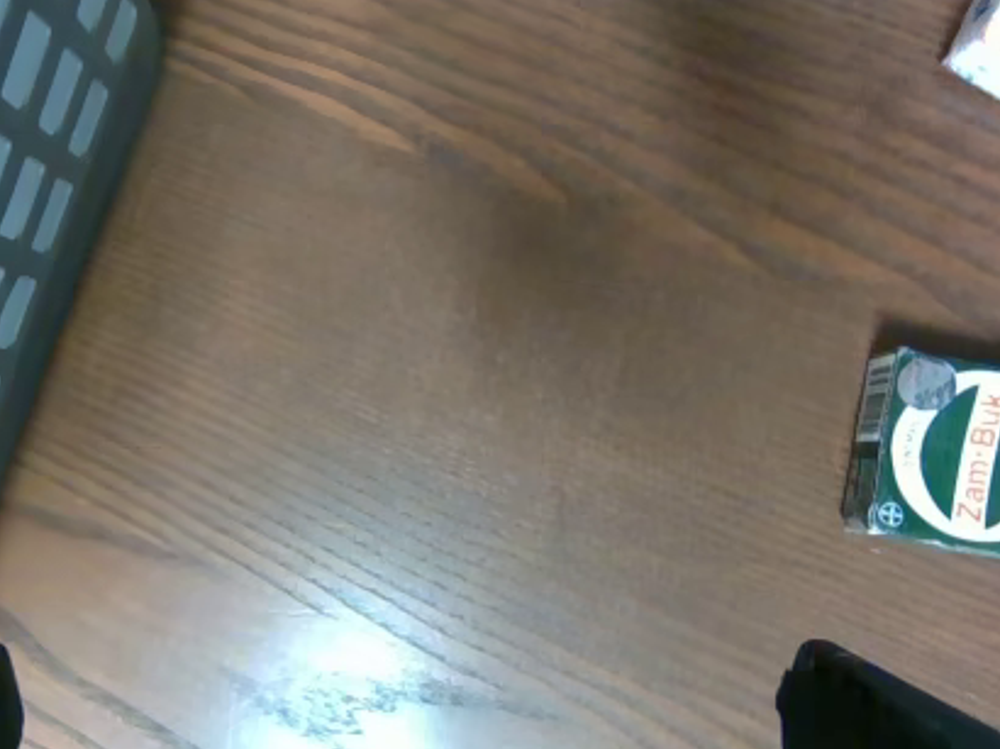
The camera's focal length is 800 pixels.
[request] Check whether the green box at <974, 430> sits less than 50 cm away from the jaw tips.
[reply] Yes.
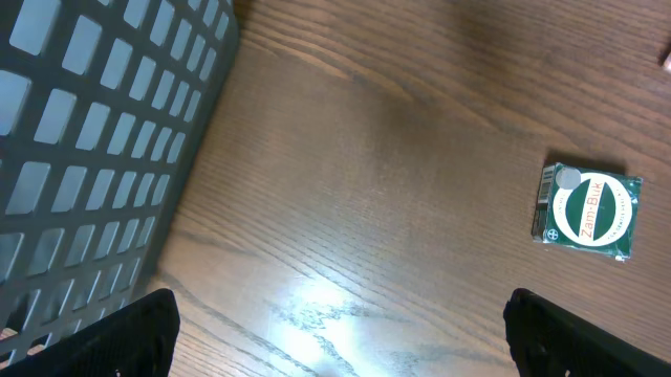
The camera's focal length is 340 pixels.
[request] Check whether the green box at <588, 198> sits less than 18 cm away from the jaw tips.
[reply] No.
